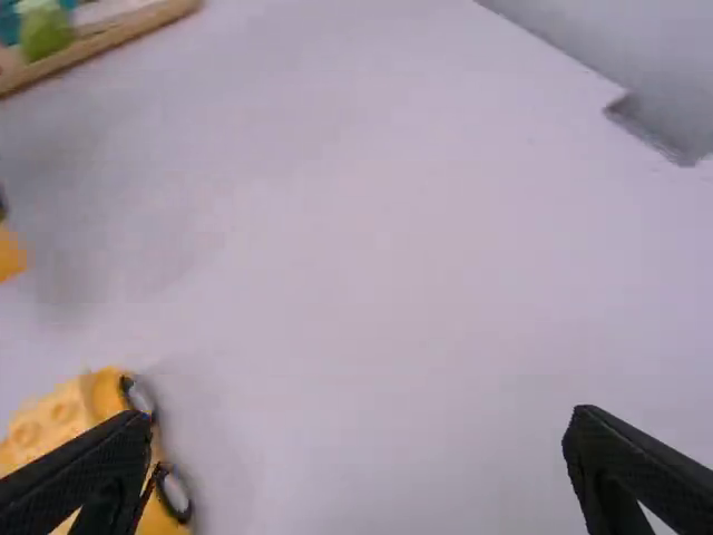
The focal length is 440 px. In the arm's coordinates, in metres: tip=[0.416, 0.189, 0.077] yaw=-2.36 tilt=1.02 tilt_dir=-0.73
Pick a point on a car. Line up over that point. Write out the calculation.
Car: pixel (80, 404)
Spot straight below the gripper: (385, 491)
Gap right in the picture: about -0.127 m
Gap up in the picture: about 0.031 m
Picture right, in the arm's axes = (cos(yaw), sin(yaw)) = (cos(-2.36), sin(-2.36)) = (-0.710, -0.704)
Picture up, in the arm's axes = (-sin(yaw), cos(yaw)) = (0.704, -0.710)
Move = gap right * picture right + gap up * picture up = -0.127 * (-0.710, -0.704) + 0.031 * (0.704, -0.710) = (0.112, 0.067) m
Target = tip + move = (0.416, 0.189) + (0.112, 0.067) = (0.528, 0.256) m
Length of the move = sqrt(0.112^2 + 0.067^2) = 0.131 m
Lined up before the move (within 0.02 m)? 0.131 >= 0.02, so no
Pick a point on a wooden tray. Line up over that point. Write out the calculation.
Wooden tray: pixel (147, 19)
Spot straight below the gripper: (385, 491)
Gap right in the picture: about -0.203 m
Gap up in the picture: about 0.385 m
Picture right, in the arm's axes = (cos(yaw), sin(yaw)) = (cos(-2.36), sin(-2.36)) = (-0.710, -0.704)
Picture up, in the arm's axes = (-sin(yaw), cos(yaw)) = (0.704, -0.710)
Move = gap right * picture right + gap up * picture up = -0.203 * (-0.710, -0.704) + 0.385 * (0.704, -0.710) = (0.415, -0.130) m
Target = tip + move = (0.416, 0.189) + (0.415, -0.130) = (0.831, 0.059) m
Length of the move = sqrt(0.415^2 + (-0.130)^2) = 0.435 m
Lined up before the move (within 0.02 m)? 0.435 >= 0.02, so no
